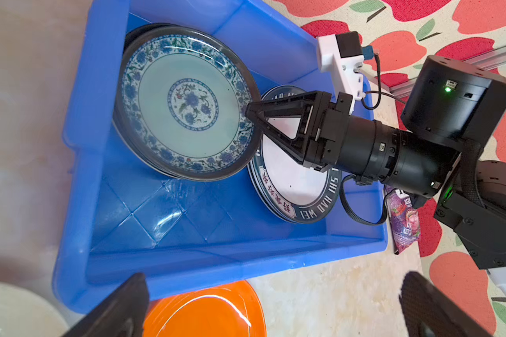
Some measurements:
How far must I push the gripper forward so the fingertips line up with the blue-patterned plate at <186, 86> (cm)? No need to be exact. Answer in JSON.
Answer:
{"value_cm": 20}
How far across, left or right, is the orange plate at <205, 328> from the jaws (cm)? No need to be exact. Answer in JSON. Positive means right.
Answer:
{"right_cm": -7}
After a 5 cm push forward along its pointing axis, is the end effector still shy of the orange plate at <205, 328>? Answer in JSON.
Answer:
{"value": true}
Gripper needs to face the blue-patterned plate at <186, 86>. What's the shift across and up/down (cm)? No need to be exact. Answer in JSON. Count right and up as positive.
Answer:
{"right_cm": -9, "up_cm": 1}
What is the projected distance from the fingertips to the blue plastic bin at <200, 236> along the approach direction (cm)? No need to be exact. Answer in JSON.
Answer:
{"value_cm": 14}
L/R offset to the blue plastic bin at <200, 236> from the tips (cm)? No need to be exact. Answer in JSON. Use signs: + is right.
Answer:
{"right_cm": -8}
